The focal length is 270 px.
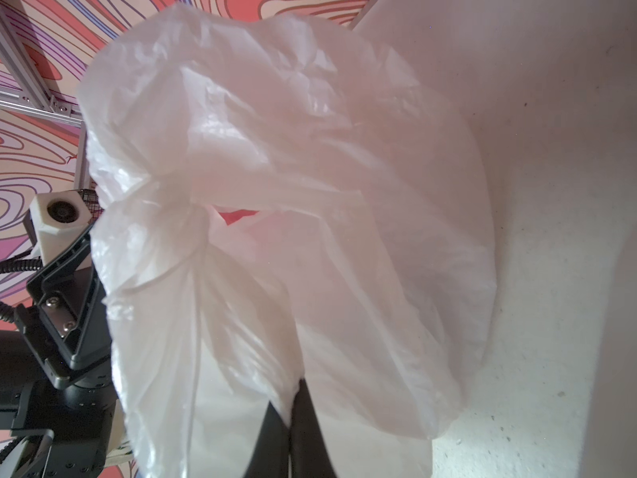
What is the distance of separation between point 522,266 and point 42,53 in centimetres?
75.5

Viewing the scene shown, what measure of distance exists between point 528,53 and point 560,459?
223 millimetres

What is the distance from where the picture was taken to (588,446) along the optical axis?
0.150m

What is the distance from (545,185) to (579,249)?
1.50 inches

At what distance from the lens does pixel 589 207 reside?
157 millimetres

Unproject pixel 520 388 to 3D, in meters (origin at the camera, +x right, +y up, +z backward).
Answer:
(0.120, -0.084, -0.175)

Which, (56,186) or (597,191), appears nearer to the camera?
(597,191)

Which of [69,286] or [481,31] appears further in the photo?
[481,31]

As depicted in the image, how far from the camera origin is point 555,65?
175 millimetres

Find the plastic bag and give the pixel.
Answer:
(275, 165)

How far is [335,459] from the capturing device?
0.167 metres

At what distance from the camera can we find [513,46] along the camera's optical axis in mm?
194

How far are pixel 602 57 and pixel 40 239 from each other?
376mm

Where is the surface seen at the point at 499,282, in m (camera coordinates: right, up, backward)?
(0.117, -0.026, -0.188)

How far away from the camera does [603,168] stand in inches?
6.08

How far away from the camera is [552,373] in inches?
6.44

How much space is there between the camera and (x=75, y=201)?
0.210m

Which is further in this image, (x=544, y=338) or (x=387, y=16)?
(x=387, y=16)
